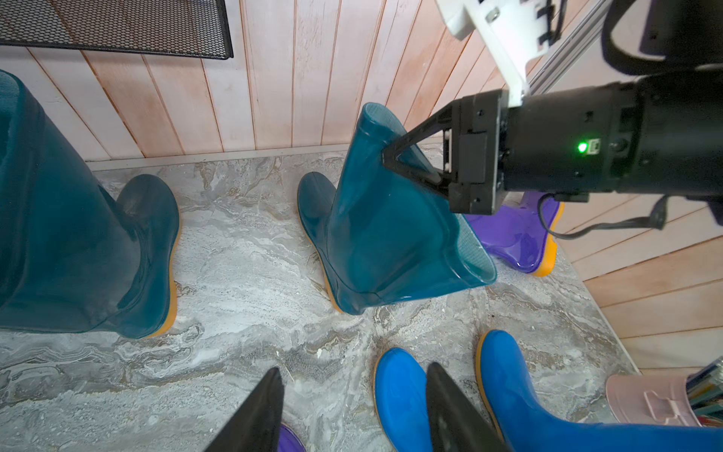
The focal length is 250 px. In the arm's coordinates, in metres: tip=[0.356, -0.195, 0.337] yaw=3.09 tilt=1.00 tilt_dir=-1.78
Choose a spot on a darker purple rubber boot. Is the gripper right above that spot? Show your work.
Darker purple rubber boot: pixel (290, 437)
Where the gripper would land: (303, 382)
Gap right in the image ≈ -0.013 m
Gap up in the image ≈ -0.056 m
Image right, in the arm's axes = (cos(yaw), sin(yaw)) = (cos(3.09), sin(3.09)) = (-0.999, 0.052)
Image up, in the arm's axes = (-sin(yaw), cos(yaw)) = (-0.052, -0.999)
Move = gap right × image right + gap up × image up = -0.013 × (-0.999, 0.052) + (-0.056) × (-0.052, -0.999) = (0.016, 0.055) m
Target = tip + move = (0.356, -0.195) + (0.016, 0.055) = (0.372, -0.140) m
Length of the move = √(0.016² + 0.055²) = 0.057 m
Lined up (within 0.02 m)? 0.057 ≥ 0.02, so no
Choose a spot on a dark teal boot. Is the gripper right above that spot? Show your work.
Dark teal boot: pixel (86, 248)
Where the gripper would land: (303, 382)
Gap right in the image ≈ -0.191 m
Gap up in the image ≈ 0.086 m
Image right, in the arm's axes = (cos(yaw), sin(yaw)) = (cos(3.09), sin(3.09)) = (-0.999, 0.052)
Image up, in the arm's axes = (-sin(yaw), cos(yaw)) = (-0.052, -0.999)
Move = gap right × image right + gap up × image up = -0.191 × (-0.999, 0.052) + 0.086 × (-0.052, -0.999) = (0.186, -0.096) m
Target = tip + move = (0.356, -0.195) + (0.186, -0.096) = (0.542, -0.291) m
Length of the move = √(0.186² + (-0.096)²) = 0.209 m
Lined up (within 0.02 m)? 0.209 ≥ 0.02, so no
